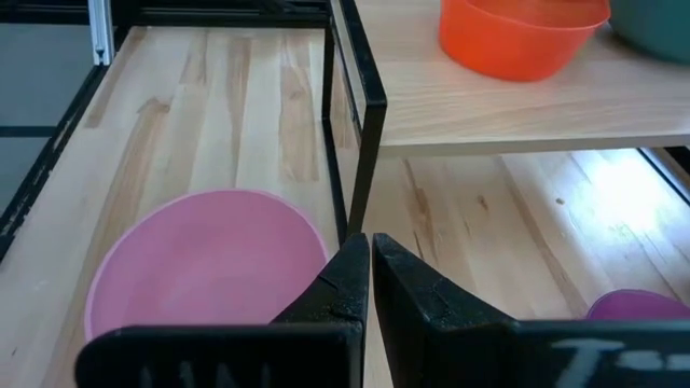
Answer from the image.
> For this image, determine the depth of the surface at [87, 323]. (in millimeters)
204 mm
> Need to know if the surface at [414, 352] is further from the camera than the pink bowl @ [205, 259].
no
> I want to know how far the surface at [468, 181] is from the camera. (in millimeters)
391 mm
